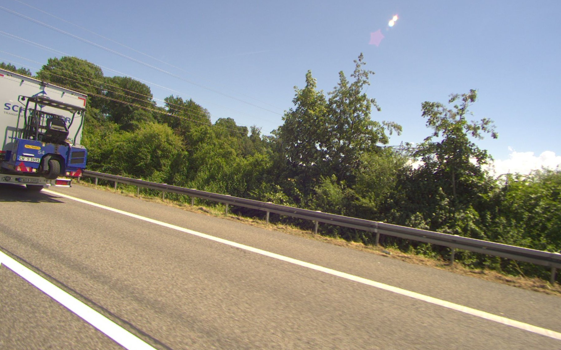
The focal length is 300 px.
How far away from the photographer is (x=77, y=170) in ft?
29.5

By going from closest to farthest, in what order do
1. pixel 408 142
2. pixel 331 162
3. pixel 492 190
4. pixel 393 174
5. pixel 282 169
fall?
pixel 492 190
pixel 408 142
pixel 393 174
pixel 331 162
pixel 282 169

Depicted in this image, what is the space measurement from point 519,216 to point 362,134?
20.7 feet

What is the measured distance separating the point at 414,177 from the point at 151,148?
1643cm

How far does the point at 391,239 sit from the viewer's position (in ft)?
34.0

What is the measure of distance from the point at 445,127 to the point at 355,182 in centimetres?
389

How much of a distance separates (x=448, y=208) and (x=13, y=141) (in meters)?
13.1

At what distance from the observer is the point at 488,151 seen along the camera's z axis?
10.3 m

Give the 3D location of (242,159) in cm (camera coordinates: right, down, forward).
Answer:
(-200, -77, 1600)

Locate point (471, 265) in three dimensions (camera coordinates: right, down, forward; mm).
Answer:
(5833, 2656, 9113)

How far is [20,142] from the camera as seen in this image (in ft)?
28.4

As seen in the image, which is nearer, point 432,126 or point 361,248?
point 361,248

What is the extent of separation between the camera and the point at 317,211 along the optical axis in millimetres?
11602

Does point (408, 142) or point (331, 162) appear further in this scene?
point (331, 162)

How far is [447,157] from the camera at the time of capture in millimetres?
11710

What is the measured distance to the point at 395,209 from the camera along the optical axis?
10755mm

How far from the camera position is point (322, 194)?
11.8 meters

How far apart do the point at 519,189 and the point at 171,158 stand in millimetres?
17535

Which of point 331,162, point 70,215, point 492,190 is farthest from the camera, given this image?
point 331,162

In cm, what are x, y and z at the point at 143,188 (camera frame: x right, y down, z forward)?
(-791, 77, 1770)

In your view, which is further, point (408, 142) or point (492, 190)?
point (408, 142)

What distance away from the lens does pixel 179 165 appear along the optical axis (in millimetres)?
19246

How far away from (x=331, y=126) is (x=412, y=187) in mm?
5583
